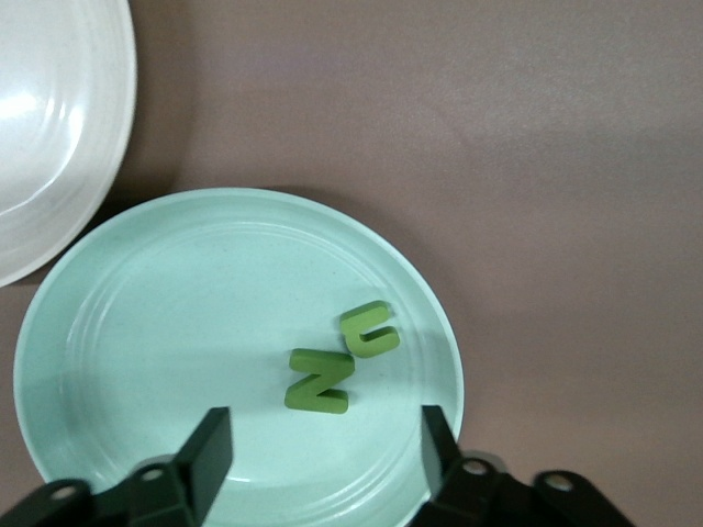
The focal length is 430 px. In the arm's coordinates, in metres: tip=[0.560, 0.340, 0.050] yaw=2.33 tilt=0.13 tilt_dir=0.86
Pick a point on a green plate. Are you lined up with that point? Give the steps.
Green plate: pixel (174, 313)
Spot straight below the gripper: (329, 368)
Offset right in the picture ~ -0.074 m
Offset up in the picture ~ 0.026 m
Picture right, in the arm's axes = (cos(yaw), sin(yaw)) = (cos(2.33), sin(2.33)) = (-0.688, 0.725)
Picture up, in the arm's axes = (-sin(yaw), cos(yaw)) = (-0.725, -0.688)
Move = offset right * picture right + offset up * picture up = -0.074 * (-0.688, 0.725) + 0.026 * (-0.725, -0.688) = (0.032, -0.072) m
Goal = tip + move = (0.560, 0.340) + (0.032, -0.072) = (0.592, 0.268) m
Distance to move = sqrt(0.032**2 + (-0.072)**2) = 0.079 m
Lined up (within 0.02 m)? 0.079 >= 0.02, so no
